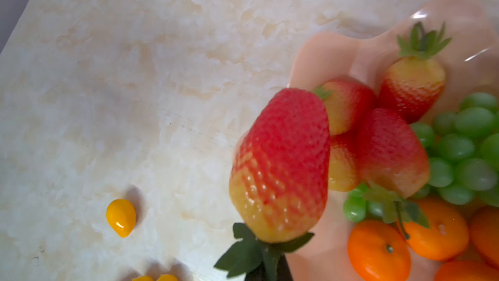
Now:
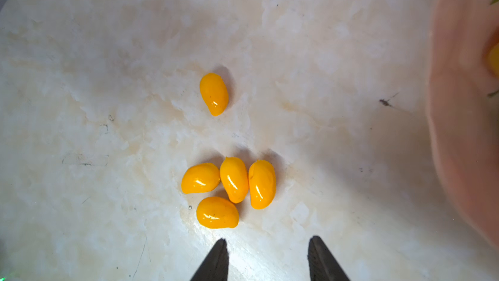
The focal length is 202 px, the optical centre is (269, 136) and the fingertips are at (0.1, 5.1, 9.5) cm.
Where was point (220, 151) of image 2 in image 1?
[135, 267]
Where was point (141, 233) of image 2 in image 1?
out of view
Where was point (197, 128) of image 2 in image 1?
[115, 247]
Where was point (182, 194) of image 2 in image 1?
out of view
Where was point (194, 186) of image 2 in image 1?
out of view
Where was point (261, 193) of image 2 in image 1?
out of view
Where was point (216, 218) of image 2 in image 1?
out of view
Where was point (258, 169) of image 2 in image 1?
out of view
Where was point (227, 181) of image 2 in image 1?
out of view
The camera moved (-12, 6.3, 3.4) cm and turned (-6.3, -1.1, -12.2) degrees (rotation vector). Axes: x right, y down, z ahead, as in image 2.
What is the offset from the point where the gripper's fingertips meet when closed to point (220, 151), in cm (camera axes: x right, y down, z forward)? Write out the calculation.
Same point in image 1: (135, 267)
Lens distortion: small
Corrected for the turn = (135, 267) rotated by (6.3, 1.1, 12.2) degrees = (127, 208)
Parallax in x = 127 - 220 = -93 px
Pixels from centre = 127 - 269 = -142 px
Depth = (focal length * move right - pixels from centre * move ahead) / parallax = (202 * (-12) - (-142) * 3.4) / (-93) = (-2424 - (-482.8)) / (-93) = -1941.2 / (-93) = 20.9 cm
Right of the camera ≈ -5.0 cm
Down from the camera ≈ 1.4 cm
Offset = (right, down, depth) - fingertips = (-5.0, 1.4, 20.9) - (0.1, 5.1, 9.5) = (-5.1, -3.7, 11.4) cm
Between the fingers? no
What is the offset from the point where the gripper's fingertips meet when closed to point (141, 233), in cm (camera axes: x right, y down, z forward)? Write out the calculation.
Same point in image 1: out of view, so can't triangulate
Depth ≈ 21.3 cm
Right of the camera ≈ -13.5 cm
Down from the camera ≈ 9.5 cm
Offset = (right, down, depth) - fingertips = (-13.5, 9.5, 21.3) - (0.1, 5.1, 9.5) = (-13.6, 4.4, 11.8) cm
Between the fingers? no
